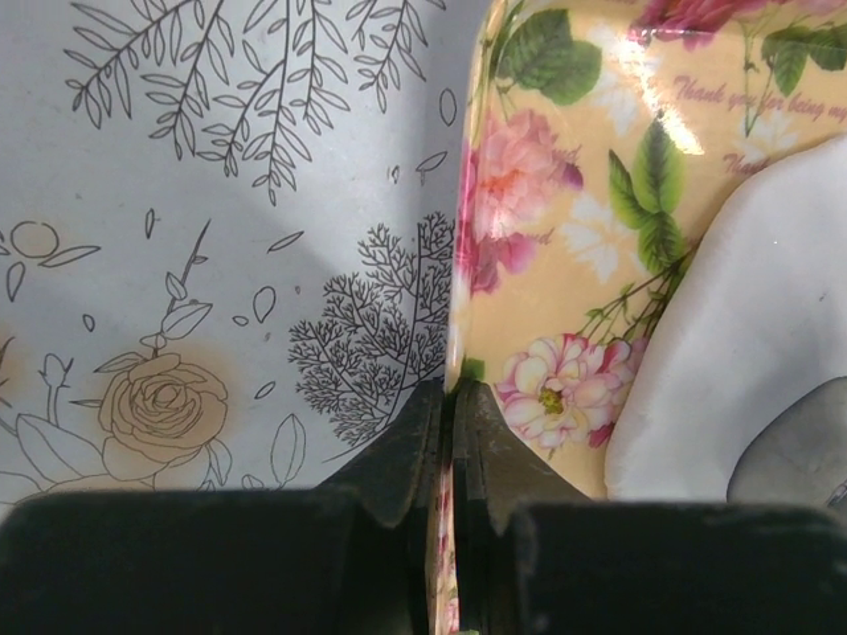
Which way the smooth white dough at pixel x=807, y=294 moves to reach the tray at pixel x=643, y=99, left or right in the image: left.
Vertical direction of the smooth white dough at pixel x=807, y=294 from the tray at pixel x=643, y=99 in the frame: down
